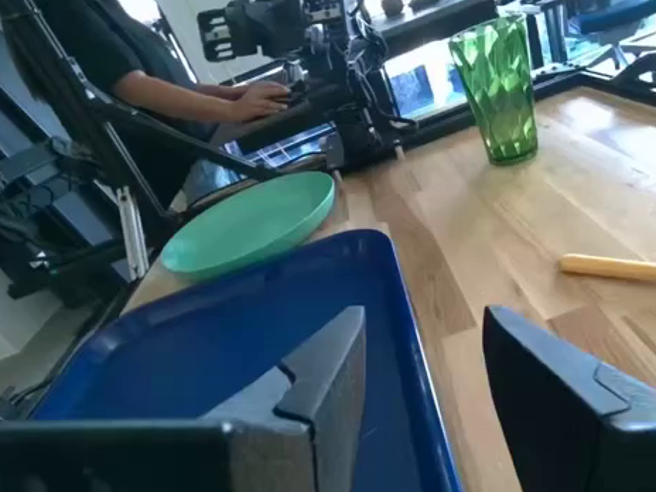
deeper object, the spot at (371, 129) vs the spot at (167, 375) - the spot at (371, 129)
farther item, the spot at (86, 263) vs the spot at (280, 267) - the spot at (86, 263)
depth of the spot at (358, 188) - 674 millimeters
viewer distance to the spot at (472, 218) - 472 millimeters
